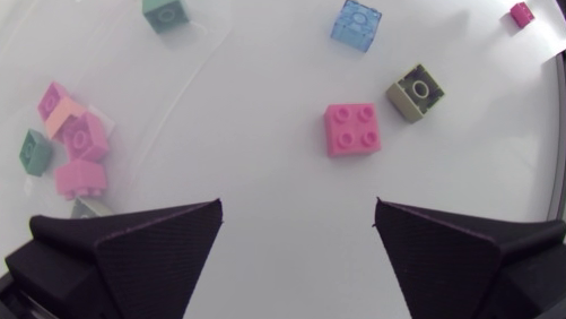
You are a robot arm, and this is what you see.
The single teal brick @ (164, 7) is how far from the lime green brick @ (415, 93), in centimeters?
20.2
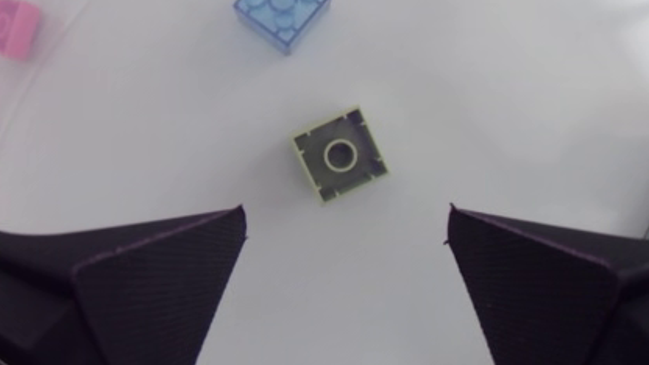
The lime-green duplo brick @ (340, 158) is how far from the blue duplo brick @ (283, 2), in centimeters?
7.1
